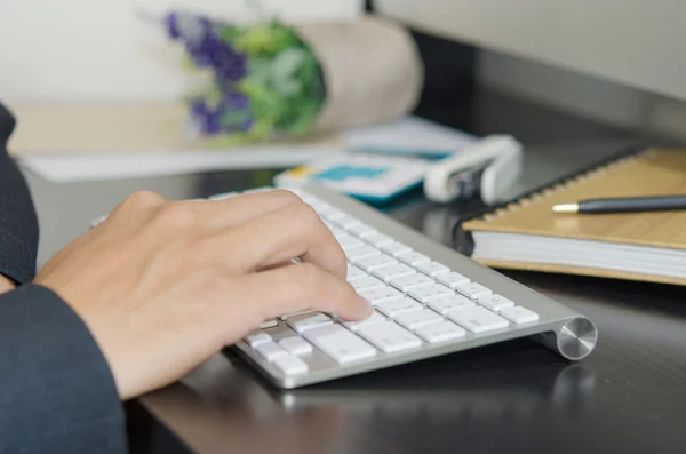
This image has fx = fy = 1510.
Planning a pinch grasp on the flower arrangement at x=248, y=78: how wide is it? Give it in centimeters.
The flower arrangement at x=248, y=78: about 14.0 centimeters.
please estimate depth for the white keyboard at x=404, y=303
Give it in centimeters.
The depth is 74.9 centimeters.
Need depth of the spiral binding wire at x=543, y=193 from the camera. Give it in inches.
Maybe 35.9 inches.
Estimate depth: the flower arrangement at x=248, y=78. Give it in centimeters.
The flower arrangement at x=248, y=78 sits about 117.3 centimeters away.
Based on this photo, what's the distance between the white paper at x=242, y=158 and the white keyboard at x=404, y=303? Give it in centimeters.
approx 40.8 centimeters
